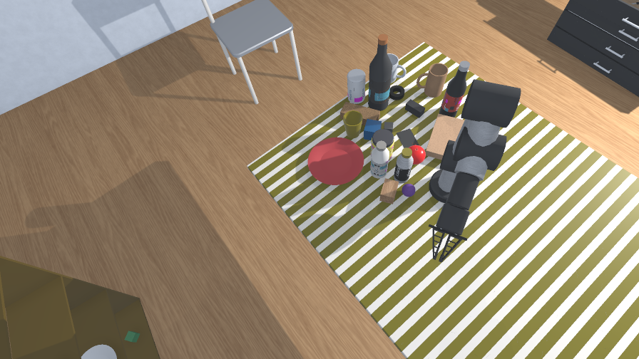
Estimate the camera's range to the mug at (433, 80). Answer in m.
1.215 m
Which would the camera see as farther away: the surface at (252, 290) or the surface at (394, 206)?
The surface at (252, 290)
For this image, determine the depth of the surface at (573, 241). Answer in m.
0.982 m
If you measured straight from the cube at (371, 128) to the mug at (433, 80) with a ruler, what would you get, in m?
0.292 m
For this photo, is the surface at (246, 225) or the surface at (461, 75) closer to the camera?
The surface at (461, 75)
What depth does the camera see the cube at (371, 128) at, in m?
1.182 m
